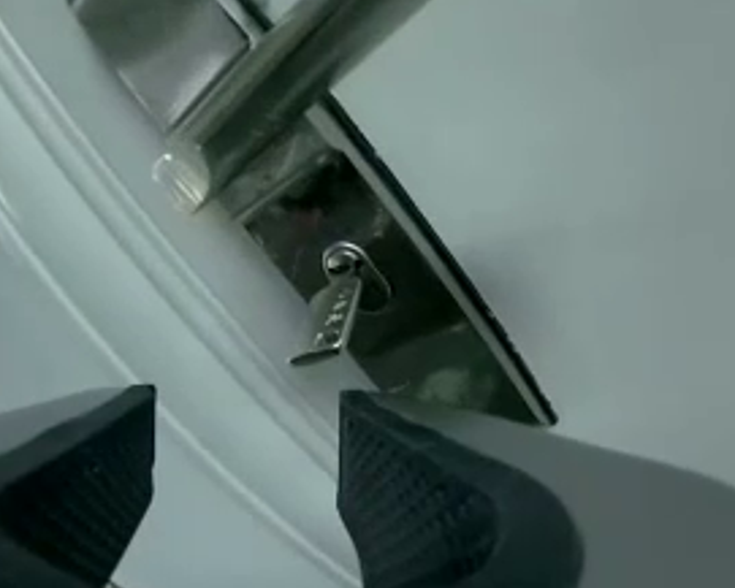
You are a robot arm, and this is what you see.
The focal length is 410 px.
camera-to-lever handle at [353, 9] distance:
0.07 meters
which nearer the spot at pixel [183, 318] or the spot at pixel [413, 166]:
the spot at pixel [413, 166]
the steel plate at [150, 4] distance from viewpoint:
0.12 meters
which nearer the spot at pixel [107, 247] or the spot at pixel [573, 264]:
the spot at pixel [573, 264]
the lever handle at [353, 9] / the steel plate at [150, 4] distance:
0.12 meters
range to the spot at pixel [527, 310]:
0.18 meters
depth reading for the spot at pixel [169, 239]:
0.21 meters
